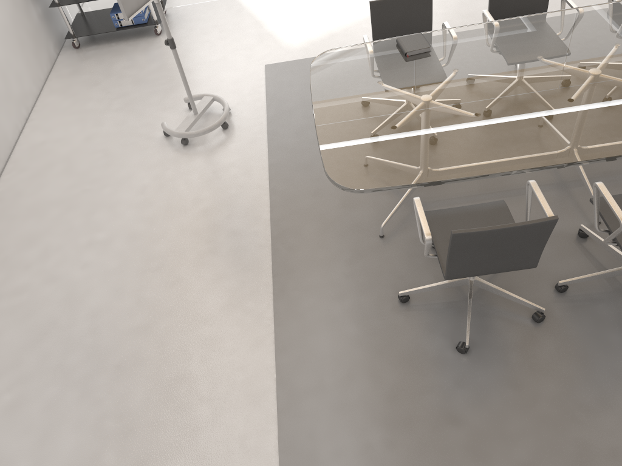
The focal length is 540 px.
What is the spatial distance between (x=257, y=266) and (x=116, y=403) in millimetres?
1059

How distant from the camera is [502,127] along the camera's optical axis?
2.65m

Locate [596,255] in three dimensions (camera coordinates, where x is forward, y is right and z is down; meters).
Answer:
(2.94, 1.56, 0.12)

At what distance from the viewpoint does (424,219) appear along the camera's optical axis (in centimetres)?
241

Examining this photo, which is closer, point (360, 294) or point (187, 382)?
point (187, 382)

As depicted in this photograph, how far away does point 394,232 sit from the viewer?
10.6ft

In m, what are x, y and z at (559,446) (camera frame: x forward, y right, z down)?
(2.31, 1.06, 0.91)

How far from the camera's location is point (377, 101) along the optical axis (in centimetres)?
294

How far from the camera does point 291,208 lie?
11.5ft

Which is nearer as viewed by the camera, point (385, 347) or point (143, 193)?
point (385, 347)

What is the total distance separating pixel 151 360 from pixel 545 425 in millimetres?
1952

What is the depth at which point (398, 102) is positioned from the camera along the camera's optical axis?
114 inches

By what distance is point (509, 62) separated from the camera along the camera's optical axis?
119 inches

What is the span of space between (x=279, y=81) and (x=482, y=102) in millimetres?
2180

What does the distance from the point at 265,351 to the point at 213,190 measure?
1.37m

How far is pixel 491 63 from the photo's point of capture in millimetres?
3044

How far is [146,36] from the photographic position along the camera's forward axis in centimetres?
546

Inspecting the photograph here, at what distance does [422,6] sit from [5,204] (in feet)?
10.7

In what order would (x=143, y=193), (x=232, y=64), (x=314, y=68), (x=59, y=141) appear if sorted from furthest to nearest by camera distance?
(x=232, y=64) > (x=59, y=141) > (x=143, y=193) > (x=314, y=68)

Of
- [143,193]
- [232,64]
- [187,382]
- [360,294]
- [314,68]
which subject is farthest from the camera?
[232,64]

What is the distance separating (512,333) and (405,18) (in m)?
2.21

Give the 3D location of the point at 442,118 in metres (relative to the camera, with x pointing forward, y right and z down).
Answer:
(2.77, 0.68, -0.59)

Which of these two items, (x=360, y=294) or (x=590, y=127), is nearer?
(x=590, y=127)
